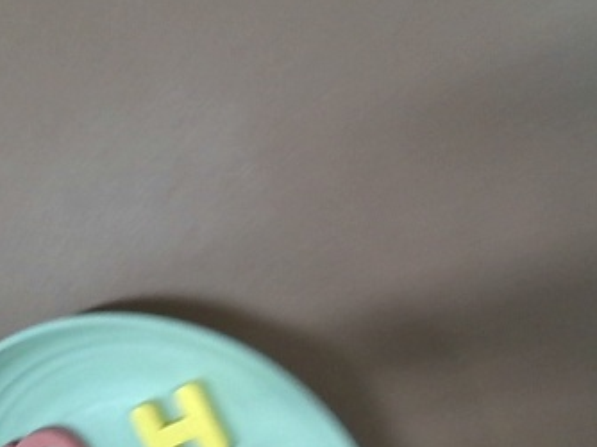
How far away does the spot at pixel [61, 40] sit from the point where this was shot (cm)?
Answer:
26.5 centimetres
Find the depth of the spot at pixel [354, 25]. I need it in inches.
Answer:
9.9 inches
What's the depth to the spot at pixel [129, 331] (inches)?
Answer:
10.0 inches
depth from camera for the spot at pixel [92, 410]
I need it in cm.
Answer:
27.1 centimetres
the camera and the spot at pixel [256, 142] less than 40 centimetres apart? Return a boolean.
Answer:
True
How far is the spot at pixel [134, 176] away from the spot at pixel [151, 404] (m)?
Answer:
0.090 metres
